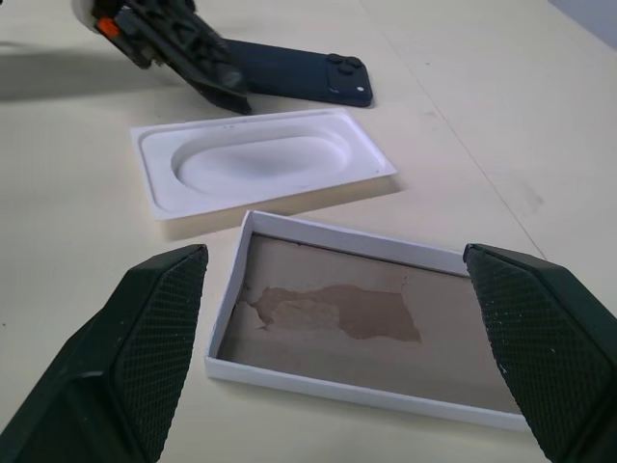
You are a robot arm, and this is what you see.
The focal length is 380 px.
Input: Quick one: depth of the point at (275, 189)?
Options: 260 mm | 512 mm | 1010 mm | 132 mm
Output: 260 mm
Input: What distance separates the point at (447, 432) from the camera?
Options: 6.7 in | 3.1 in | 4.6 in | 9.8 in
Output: 6.7 in
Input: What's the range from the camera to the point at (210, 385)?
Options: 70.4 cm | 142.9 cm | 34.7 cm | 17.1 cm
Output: 17.1 cm
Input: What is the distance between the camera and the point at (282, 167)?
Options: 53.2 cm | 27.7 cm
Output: 27.7 cm
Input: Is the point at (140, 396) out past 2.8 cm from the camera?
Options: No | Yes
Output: Yes
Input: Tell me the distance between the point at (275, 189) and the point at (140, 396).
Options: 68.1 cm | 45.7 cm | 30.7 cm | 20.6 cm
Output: 20.6 cm
